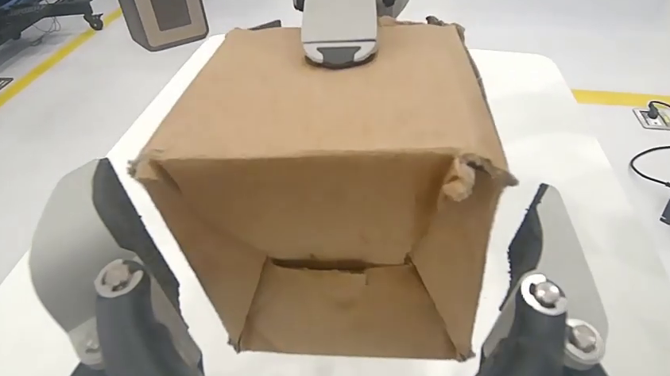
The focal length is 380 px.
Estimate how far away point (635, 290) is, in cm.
31.9
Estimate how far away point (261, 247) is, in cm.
10.0
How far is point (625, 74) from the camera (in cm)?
161.9
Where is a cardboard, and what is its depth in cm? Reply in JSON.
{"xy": [327, 205], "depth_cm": 8.4}
